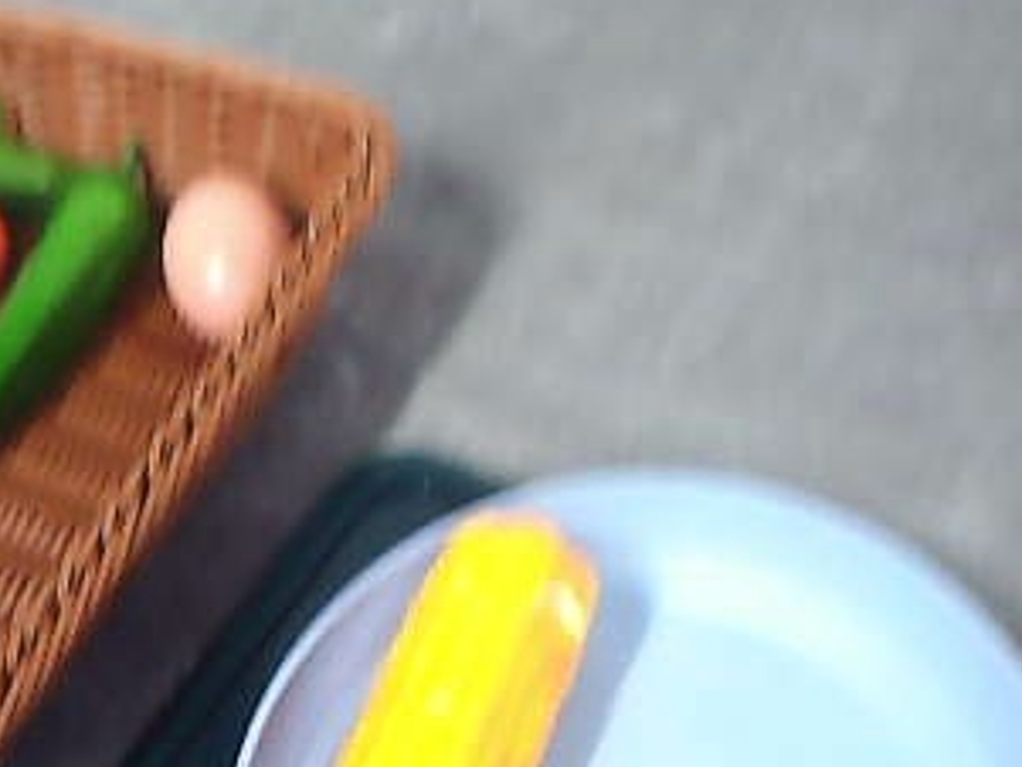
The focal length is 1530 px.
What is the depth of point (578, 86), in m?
0.55
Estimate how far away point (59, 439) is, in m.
0.50
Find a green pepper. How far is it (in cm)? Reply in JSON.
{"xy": [93, 208], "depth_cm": 50.6}
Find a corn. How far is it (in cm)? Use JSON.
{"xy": [446, 744], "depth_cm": 36.6}
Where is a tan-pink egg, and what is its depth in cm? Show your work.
Location: (229, 235)
Endpoints: (184, 316), (250, 185)
Span in pixels = sqrt((250 - 184)^2 + (316 - 185)^2) = 147 px
True span: about 4.8 cm
Distance from the camera = focal length * true span / span in pixels = 1530 * 4.8 / 147 = 50.0 cm
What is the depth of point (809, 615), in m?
0.40
